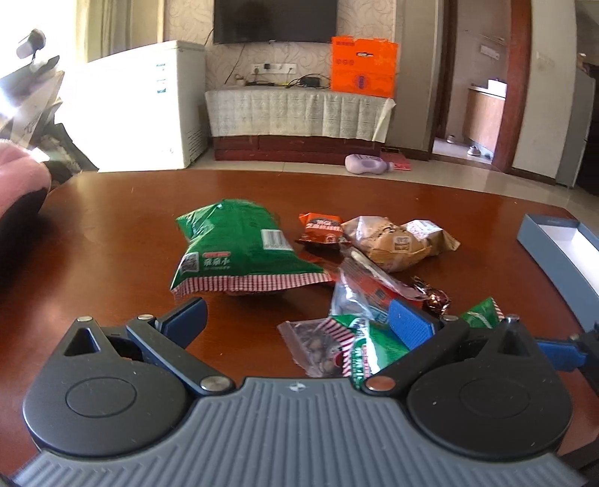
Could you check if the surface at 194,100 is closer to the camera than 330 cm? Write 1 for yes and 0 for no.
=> 1
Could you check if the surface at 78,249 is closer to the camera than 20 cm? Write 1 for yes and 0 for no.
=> 0
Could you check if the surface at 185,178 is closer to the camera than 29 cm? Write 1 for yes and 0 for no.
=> 0
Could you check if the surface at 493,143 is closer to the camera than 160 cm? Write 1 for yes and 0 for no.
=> 0
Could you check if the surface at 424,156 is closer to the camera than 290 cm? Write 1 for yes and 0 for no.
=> 1
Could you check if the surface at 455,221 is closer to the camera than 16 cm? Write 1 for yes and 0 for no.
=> 0
